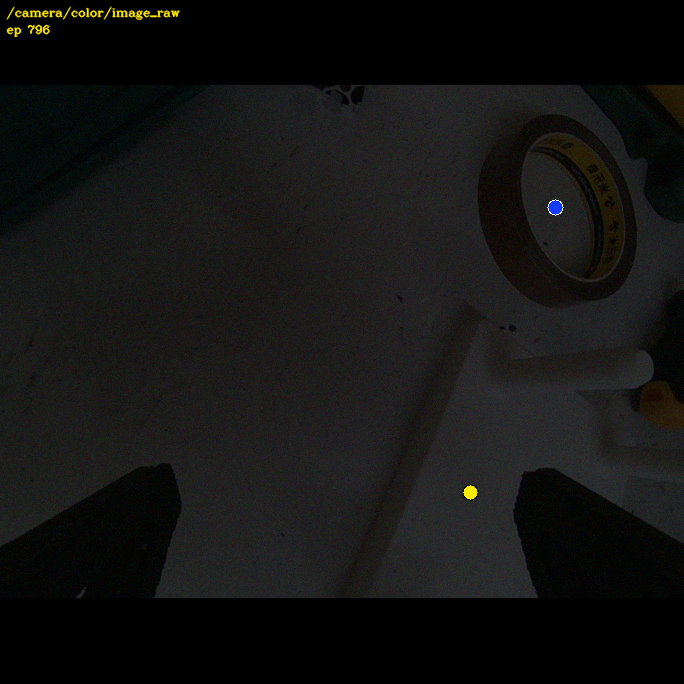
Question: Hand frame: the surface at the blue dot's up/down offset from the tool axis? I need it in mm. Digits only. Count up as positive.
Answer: 41

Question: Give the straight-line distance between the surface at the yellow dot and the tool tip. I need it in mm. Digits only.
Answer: 91

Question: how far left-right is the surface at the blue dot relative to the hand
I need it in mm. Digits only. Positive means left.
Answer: -116

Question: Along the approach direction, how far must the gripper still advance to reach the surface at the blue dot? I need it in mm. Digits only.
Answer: 177

